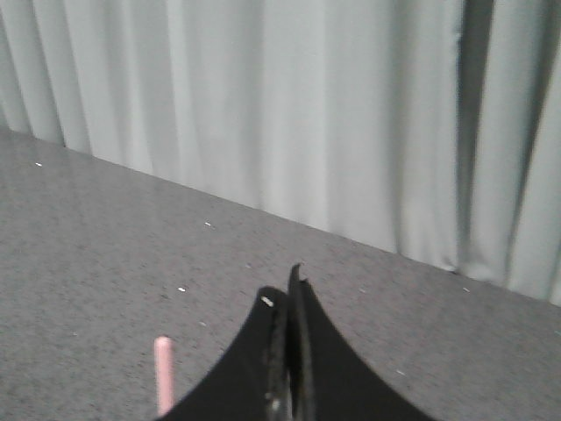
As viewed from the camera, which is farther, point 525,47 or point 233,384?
point 525,47

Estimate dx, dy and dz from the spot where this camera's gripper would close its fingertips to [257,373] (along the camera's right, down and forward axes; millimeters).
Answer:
(-6, -3, -43)

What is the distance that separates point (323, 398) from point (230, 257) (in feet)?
1.906

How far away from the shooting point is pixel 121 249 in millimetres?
664

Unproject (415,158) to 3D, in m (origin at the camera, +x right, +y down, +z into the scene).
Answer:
(0.186, -0.057, 0.583)

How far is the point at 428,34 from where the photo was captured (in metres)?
0.500

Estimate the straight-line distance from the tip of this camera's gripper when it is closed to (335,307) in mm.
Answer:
444

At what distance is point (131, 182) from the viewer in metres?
0.870

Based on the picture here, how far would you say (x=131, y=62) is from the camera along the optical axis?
0.795 metres

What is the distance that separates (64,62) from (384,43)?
2.317ft

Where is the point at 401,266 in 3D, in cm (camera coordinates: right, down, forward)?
(17.5, 9.3, 61.5)

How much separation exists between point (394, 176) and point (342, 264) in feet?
0.474

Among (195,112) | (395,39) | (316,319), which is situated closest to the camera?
(316,319)

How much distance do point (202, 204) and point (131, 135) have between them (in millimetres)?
243

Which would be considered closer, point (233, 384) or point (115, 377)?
point (233, 384)

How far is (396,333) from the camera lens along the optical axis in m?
0.503

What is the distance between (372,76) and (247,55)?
8.11 inches

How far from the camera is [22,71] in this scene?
100.1 cm

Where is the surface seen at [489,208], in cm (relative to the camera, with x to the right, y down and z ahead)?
(25.8, 1.0, 53.0)

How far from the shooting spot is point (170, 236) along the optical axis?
69.4cm

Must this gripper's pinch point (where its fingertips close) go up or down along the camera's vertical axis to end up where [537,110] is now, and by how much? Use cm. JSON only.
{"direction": "up", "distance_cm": 13.0}

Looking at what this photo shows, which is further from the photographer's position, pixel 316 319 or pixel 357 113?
pixel 357 113

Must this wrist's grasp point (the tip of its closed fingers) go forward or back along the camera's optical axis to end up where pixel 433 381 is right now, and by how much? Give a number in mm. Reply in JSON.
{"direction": "forward", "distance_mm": 329}

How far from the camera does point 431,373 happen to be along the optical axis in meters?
0.454

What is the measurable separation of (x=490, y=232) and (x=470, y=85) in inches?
7.29

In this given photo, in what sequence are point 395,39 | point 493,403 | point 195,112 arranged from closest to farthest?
point 493,403, point 395,39, point 195,112

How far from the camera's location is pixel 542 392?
43.2cm
